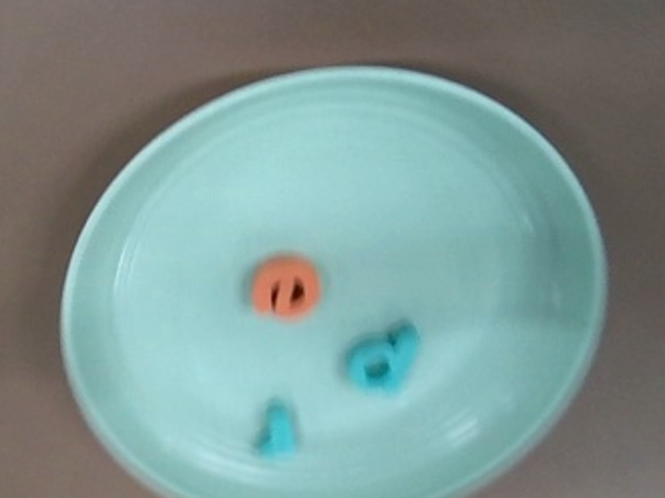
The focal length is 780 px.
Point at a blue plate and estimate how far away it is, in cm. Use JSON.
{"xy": [360, 412], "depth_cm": 33.6}
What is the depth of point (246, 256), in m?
0.29
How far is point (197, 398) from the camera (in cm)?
32.7
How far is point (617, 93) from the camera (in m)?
0.27
